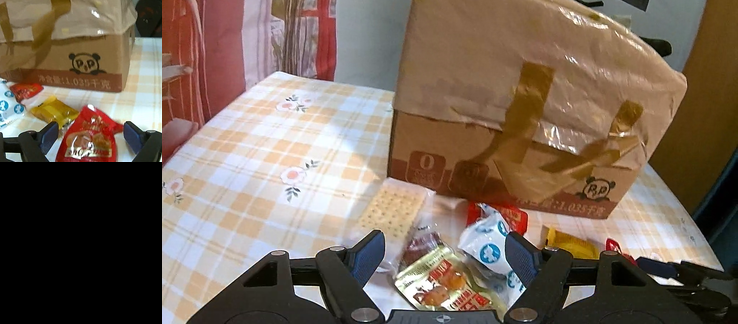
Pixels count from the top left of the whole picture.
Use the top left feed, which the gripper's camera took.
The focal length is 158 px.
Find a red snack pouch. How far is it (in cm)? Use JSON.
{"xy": [89, 145], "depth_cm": 12.0}
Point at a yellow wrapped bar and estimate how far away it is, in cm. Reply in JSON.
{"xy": [54, 112], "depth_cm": 20.2}
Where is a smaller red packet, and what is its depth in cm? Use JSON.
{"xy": [26, 91], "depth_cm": 26.1}
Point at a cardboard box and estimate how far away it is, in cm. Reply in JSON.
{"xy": [91, 56], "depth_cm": 20.8}
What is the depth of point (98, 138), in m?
0.12
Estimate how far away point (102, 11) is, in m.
0.17
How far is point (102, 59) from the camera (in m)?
0.20
